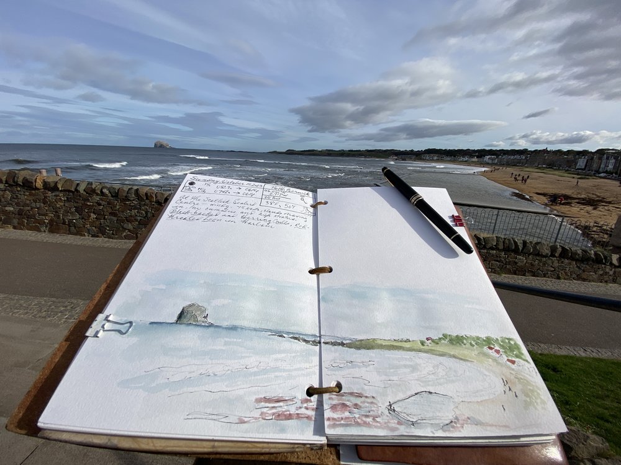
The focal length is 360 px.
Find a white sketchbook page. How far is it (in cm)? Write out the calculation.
Position in the image: (223, 346)
Opposite edges: (131, 433), (305, 192)
Size in pixels = √((305 − 131)² + (433 − 192)²) = 297 px
True size ≈ 23.9 cm
Depth = focal length × true size / size in pixels = 360 × 23.9 / 297 = 29.0 cm
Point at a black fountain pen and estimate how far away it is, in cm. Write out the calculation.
Position in the image: (426, 210)
Opposite edges: (382, 168), (471, 252)
Size in pixels = √((471 − 382)² + (252 − 168)²) = 122 px
True size ≈ 13.3 cm
Depth = focal length × true size / size in pixels = 360 × 13.3 / 122 = 39.2 cm
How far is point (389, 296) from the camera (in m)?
0.322
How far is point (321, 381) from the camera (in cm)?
26.5
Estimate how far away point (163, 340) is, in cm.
28.1
